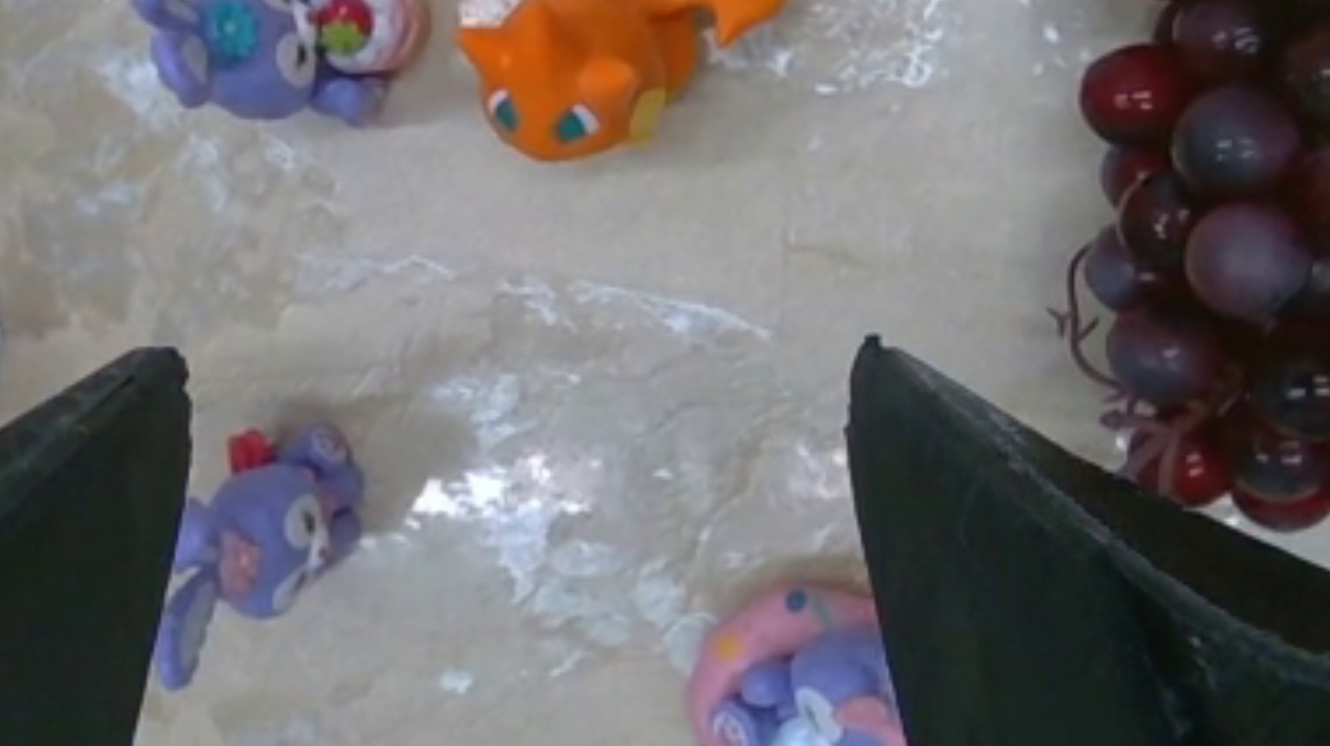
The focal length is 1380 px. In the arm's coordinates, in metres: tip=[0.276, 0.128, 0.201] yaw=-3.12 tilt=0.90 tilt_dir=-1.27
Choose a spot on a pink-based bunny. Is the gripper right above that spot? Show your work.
Pink-based bunny: pixel (810, 709)
Going straight down, the gripper lands at: (781, 266)
Offset right in the picture: about 0.013 m
Offset up in the picture: about -0.091 m
Picture right, in the arm's axes = (cos(yaw), sin(yaw)) = (cos(-3.12), sin(-3.12)) = (-1.000, -0.022)
Picture up, in the arm's axes = (-sin(yaw), cos(yaw)) = (0.022, -1.000)
Move = offset right * picture right + offset up * picture up = 0.013 * (-1.000, -0.022) + (-0.091) * (0.022, -1.000) = (-0.015, 0.091) m
Target = tip + move = (0.276, 0.128) + (-0.015, 0.091) = (0.261, 0.219) m
Length of the move = sqrt((-0.015)^2 + 0.091^2) = 0.092 m
Lined up (within 0.02 m)? 0.092 >= 0.02, so no
